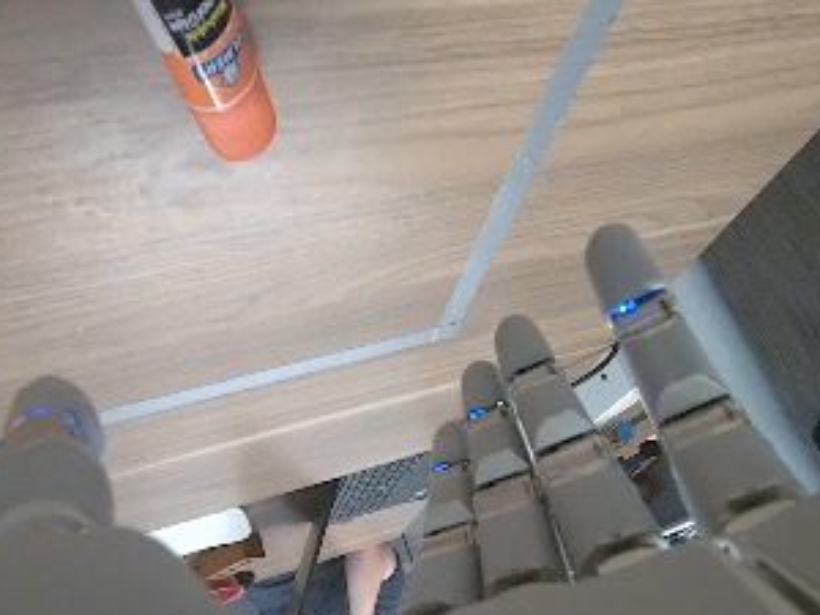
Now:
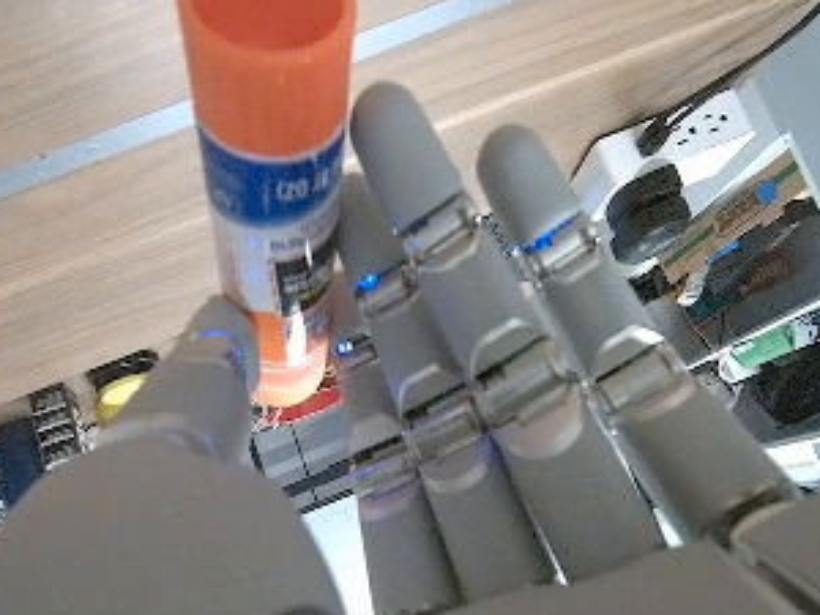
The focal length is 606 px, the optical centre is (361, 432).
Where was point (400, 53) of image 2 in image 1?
[274, 386]
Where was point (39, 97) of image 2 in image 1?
out of view
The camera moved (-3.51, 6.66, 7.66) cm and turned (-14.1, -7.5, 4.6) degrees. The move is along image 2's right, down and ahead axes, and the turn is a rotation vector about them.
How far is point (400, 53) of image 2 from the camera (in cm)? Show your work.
Match in image 1: (274, 386)
Lens distortion: small, but non-square pixels can throw off triangulation
Depth ~ 35.1 cm
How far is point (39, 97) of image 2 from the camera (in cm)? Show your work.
Match in image 1: out of view, so can't triangulate
Depth ~ 28.7 cm
